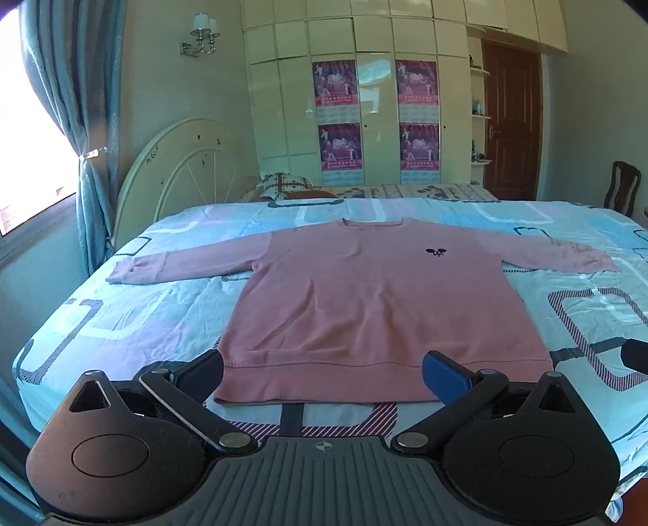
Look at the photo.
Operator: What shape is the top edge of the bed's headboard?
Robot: Curved, like an arch
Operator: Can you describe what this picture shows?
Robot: A long-sleeved pink sweatshirt is spread out flat on a bed with a patterned cover in a bedroom, with a black gripper in the foreground.
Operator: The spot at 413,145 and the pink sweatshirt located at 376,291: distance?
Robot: About 2.578 m apart.
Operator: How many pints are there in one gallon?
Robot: Eight pints
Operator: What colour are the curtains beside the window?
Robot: The curtains are blue.
